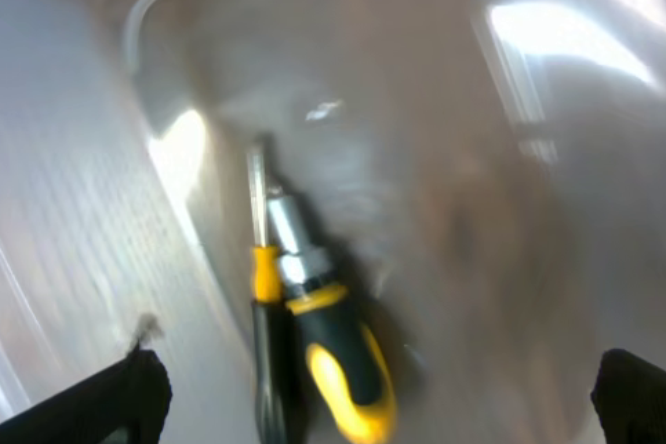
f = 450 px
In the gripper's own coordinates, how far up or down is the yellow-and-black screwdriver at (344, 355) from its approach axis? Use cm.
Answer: 6.0cm down
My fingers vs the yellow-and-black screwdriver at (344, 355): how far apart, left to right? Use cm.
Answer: 1.5cm left
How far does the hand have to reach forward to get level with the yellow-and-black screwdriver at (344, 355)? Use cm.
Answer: approx. 7.9cm
